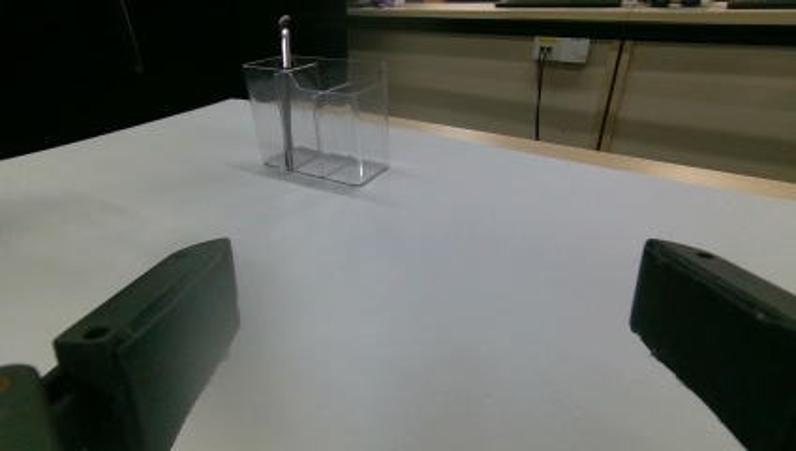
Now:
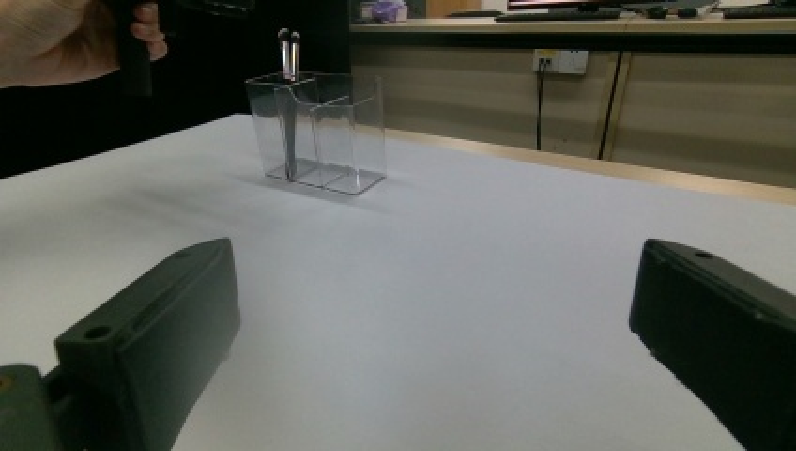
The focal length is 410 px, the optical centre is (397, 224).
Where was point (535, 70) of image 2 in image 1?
[536, 58]
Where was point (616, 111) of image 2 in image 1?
[616, 102]
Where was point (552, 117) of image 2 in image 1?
[551, 107]
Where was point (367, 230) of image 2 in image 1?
[370, 223]
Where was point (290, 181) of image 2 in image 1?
[289, 171]
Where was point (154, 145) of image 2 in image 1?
[147, 131]
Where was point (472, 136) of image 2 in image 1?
[470, 124]
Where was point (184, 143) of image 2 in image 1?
[179, 129]
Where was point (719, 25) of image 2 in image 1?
[723, 15]
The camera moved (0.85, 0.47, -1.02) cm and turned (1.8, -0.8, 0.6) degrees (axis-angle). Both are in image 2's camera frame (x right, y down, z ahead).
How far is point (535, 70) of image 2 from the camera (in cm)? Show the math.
In image 1: (536, 58)
Lens distortion: small
Corrected for the turn = (536, 58) rotated by (-1.8, 0.8, -0.6) degrees = (539, 71)
Disparity in x = 539 − 535 = 4 px, too small to triangulate
Depth ≈ 137.1 cm
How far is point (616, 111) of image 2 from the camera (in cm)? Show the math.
In image 1: (616, 102)
Lens distortion: small
Corrected for the turn = (616, 102) rotated by (-1.8, 0.8, -0.6) degrees = (620, 113)
Disparity in x = 620 − 616 = 4 px, too small to triangulate
Depth ≈ 133.5 cm
